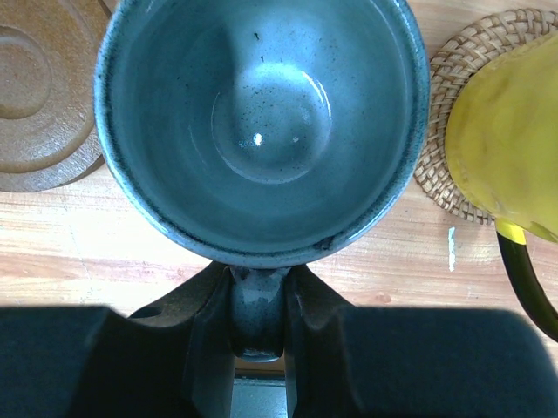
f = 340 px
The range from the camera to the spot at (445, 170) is 0.174 m.
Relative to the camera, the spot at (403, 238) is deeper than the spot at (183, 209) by 0.089 m.
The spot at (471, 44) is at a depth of 0.162 m.
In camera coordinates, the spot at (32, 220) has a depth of 0.178 m.
